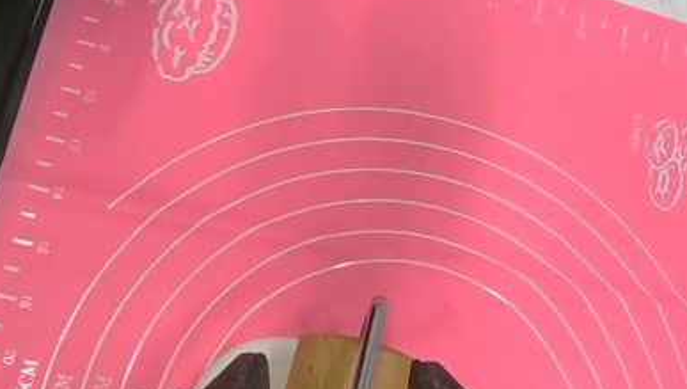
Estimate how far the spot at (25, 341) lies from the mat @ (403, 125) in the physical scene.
I get 157 millimeters.
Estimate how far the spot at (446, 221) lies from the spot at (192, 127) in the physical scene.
I get 100 millimeters.
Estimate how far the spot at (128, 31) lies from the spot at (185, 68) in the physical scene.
I get 25 millimeters.
